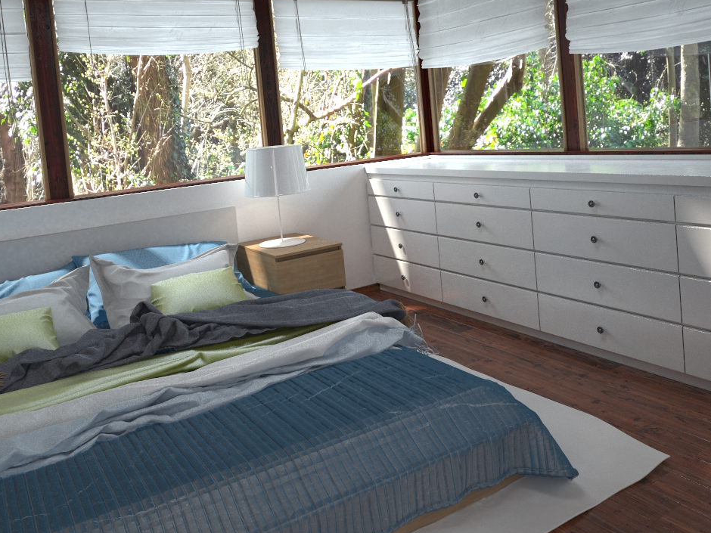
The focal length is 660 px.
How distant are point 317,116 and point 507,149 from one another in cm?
132

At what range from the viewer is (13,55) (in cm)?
344

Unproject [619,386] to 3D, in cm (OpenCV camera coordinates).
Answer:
(111, 49, 292)

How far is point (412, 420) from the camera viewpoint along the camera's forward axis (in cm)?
214

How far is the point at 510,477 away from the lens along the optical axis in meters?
2.25

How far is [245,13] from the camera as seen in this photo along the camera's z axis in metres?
4.09

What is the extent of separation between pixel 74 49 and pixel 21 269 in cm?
125

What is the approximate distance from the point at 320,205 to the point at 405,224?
0.60 m

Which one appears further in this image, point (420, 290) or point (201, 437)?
point (420, 290)

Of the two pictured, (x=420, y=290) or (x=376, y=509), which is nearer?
(x=376, y=509)

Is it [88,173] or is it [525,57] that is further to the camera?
[525,57]

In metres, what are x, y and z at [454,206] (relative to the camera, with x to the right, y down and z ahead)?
(0.58, -0.35, 3.87)

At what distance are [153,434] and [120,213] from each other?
1.97 meters

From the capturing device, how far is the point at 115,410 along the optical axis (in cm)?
216

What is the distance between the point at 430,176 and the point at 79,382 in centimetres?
235

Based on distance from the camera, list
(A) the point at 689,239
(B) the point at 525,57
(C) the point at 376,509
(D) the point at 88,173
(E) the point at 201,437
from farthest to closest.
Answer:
(B) the point at 525,57 > (D) the point at 88,173 > (A) the point at 689,239 > (E) the point at 201,437 > (C) the point at 376,509

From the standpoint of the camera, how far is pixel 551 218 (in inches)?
128

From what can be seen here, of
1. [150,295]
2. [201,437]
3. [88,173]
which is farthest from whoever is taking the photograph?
[88,173]

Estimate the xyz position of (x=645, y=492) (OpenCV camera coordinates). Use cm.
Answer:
(89, 68, 218)

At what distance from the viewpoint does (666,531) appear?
1.99 meters

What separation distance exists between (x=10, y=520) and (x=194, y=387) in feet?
2.37

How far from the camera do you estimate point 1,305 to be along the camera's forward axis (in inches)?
120

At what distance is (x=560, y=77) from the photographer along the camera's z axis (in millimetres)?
3862
